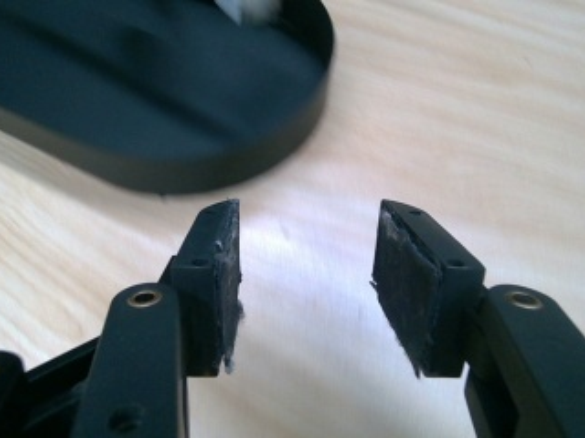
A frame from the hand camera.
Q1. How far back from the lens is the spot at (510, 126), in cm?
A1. 21.3 cm or so.

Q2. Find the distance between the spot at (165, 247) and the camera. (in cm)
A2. Maybe 17.0 cm.

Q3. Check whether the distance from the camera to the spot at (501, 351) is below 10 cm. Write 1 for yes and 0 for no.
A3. 1

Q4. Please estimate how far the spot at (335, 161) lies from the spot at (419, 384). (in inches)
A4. It comes to 4.1 in.

